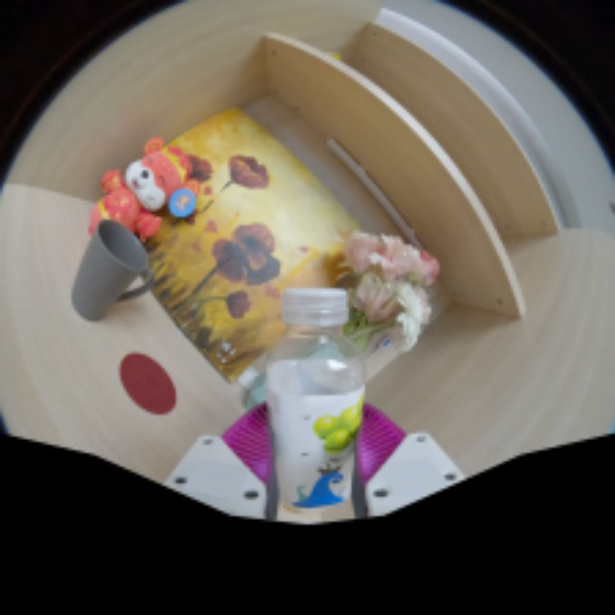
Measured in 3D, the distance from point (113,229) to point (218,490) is 11.9 inches.
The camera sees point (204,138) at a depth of 15.7 inches.
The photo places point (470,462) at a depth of 7.9 inches.
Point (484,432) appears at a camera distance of 8.7 inches.
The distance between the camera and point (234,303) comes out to 16.4 inches.
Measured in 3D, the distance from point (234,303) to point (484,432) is 18.0 inches.
